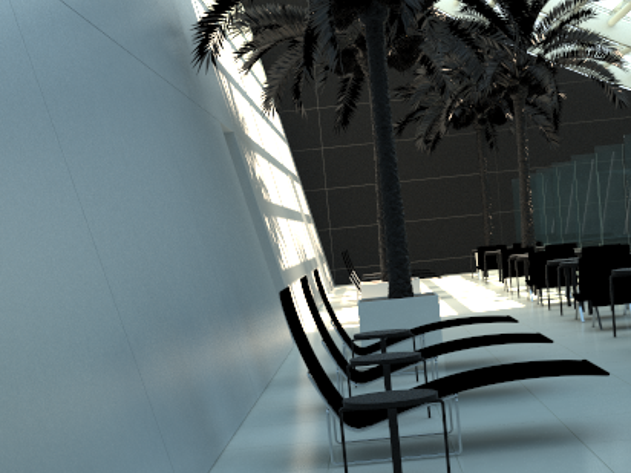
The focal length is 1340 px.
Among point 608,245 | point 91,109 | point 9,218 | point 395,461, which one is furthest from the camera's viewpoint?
point 608,245

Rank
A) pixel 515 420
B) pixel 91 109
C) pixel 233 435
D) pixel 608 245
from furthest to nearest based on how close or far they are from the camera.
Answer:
pixel 608 245 → pixel 233 435 → pixel 515 420 → pixel 91 109

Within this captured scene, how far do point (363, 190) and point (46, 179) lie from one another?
34.7 metres

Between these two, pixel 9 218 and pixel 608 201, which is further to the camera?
pixel 608 201

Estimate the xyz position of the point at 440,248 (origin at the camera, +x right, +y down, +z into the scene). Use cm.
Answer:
(385, 41, 4148)

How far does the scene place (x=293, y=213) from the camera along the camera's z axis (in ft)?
101

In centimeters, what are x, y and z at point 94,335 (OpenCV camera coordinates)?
(-113, 51, 681)

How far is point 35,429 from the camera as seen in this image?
5245 mm

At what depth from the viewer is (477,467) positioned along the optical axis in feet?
26.0

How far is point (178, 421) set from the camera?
27.1ft

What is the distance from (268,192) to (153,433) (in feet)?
56.5

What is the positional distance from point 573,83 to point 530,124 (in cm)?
176

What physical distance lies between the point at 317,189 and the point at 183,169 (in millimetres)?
28758

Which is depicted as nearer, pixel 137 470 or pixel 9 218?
pixel 9 218

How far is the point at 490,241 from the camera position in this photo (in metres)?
38.2

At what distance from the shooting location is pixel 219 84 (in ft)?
69.8

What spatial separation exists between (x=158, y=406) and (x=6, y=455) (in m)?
3.05

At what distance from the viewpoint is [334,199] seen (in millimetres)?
41607

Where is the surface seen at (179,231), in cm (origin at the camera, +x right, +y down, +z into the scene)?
(-113, -3, 1124)

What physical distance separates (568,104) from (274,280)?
74.1 feet

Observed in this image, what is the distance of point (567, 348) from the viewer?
14.7 meters

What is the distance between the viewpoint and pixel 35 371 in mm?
5540

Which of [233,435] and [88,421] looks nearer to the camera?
[88,421]
